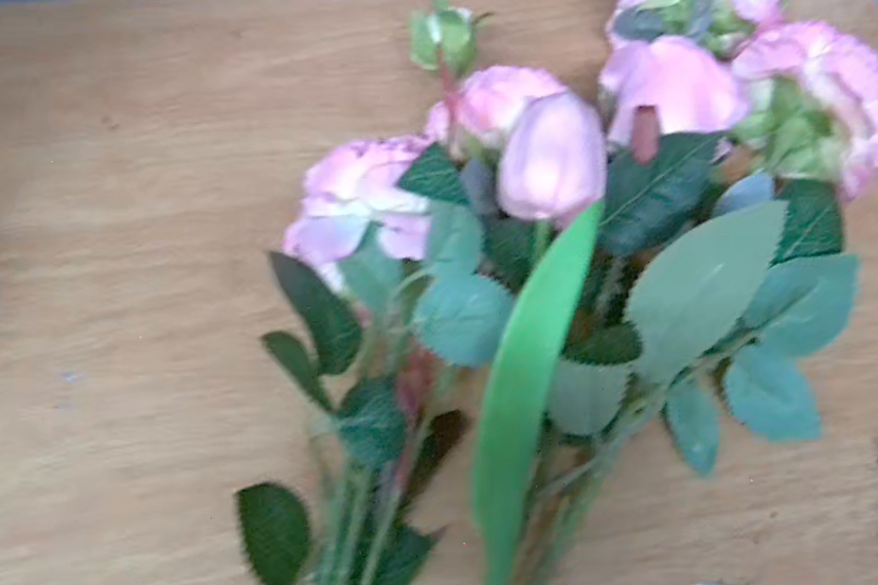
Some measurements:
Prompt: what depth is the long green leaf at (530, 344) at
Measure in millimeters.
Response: Approx. 201 millimeters.

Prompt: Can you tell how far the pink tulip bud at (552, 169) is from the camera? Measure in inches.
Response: Approx. 8.9 inches.

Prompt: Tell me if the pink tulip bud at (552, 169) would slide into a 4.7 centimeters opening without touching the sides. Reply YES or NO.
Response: YES.

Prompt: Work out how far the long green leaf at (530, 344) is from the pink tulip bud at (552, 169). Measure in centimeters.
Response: Approx. 5.7 centimeters.

